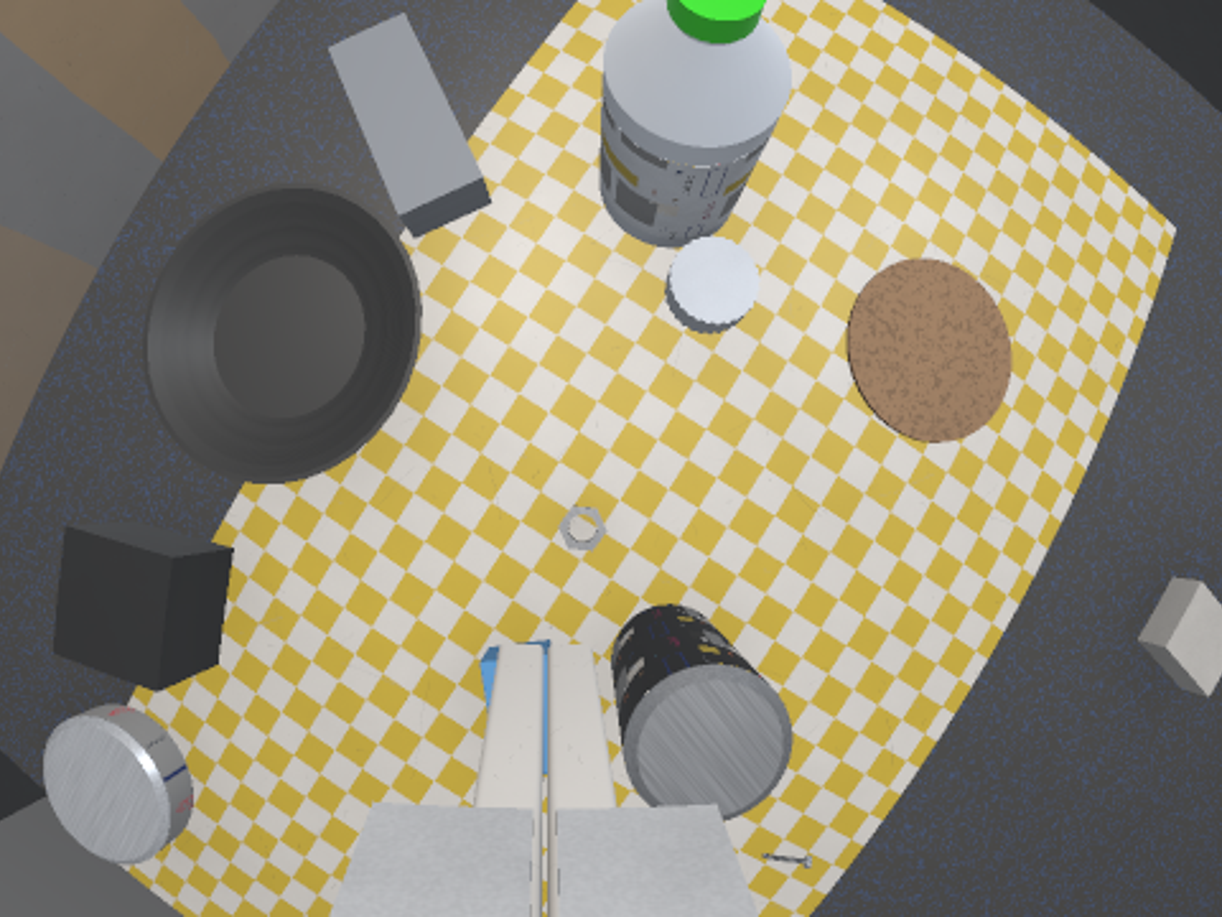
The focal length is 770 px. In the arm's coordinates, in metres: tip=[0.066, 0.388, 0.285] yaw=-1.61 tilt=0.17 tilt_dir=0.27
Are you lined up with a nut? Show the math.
Nut: pixel (576, 543)
Where the gripper would land: (570, 568)
Offset right in the image: about 0.003 m
Offset up in the image: about 0.012 m
Image right, in the arm's axes = (cos(yaw), sin(yaw)) = (cos(-1.61), sin(-1.61)) = (-0.039, -0.999)
Image up, in the arm's axes = (-sin(yaw), cos(yaw)) = (0.999, -0.039)
Move = offset right * image right + offset up * image up = 0.003 * (-0.039, -0.999) + 0.012 * (0.999, -0.039) = (0.012, -0.003) m
Goal = tip + move = (0.066, 0.388) + (0.012, -0.003) = (0.078, 0.385) m
Distance to move = sqrt(0.012^2 + (-0.003)^2) = 0.012 m
Lined up (within 0.02 m)? 0.012 < 0.02, so yes
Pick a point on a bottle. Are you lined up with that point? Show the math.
Bottle: pixel (686, 113)
Where the gripper would land: (570, 568)
Offset right in the image: about 0.040 m
Offset up in the image: about 0.161 m
Image right, in the arm's axes = (cos(yaw), sin(yaw)) = (cos(-1.61), sin(-1.61)) = (-0.039, -0.999)
Image up, in the arm's axes = (-sin(yaw), cos(yaw)) = (0.999, -0.039)
Move = offset right * image right + offset up * image up = 0.040 * (-0.039, -0.999) + 0.161 * (0.999, -0.039) = (0.159, -0.046) m
Goal = tip + move = (0.066, 0.388) + (0.159, -0.046) = (0.225, 0.342) m
Distance to move = sqrt(0.159^2 + (-0.046)^2) = 0.166 m
Lined up (within 0.02 m)? 0.166 >= 0.02, so no
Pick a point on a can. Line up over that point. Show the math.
Can: pixel (696, 714)
Where the gripper would land: (570, 568)
Offset right in the image: about 0.040 m
Offset up in the image: about -0.030 m
Image right, in the arm's axes = (cos(yaw), sin(yaw)) = (cos(-1.61), sin(-1.61)) = (-0.039, -0.999)
Image up, in the arm's axes = (-sin(yaw), cos(yaw)) = (0.999, -0.039)
Move = offset right * image right + offset up * image up = 0.040 * (-0.039, -0.999) + (-0.030) * (0.999, -0.039) = (-0.032, -0.039) m
Goal = tip + move = (0.066, 0.388) + (-0.032, -0.039) = (0.034, 0.349) m
Distance to move = sqrt((-0.032)^2 + (-0.039)^2) = 0.050 m
Already lined up (within 0.02 m)? 0.050 >= 0.02, so no
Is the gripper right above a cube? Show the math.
Cube: pixel (141, 602)
Where the gripper would land: (570, 568)
Offset right in the image: about -0.186 m
Offset up in the image: about -0.016 m
Image right, in the arm's axes = (cos(yaw), sin(yaw)) = (cos(-1.61), sin(-1.61)) = (-0.039, -0.999)
Image up, in the arm's axes = (-sin(yaw), cos(yaw)) = (0.999, -0.039)
Move = offset right * image right + offset up * image up = -0.186 * (-0.039, -0.999) + (-0.016) * (0.999, -0.039) = (-0.009, 0.186) m
Goal = tip + move = (0.066, 0.388) + (-0.009, 0.186) = (0.057, 0.574) m
Distance to move = sqrt((-0.009)^2 + 0.186^2) = 0.186 m
Lined up (within 0.02 m)? 0.186 >= 0.02, so no
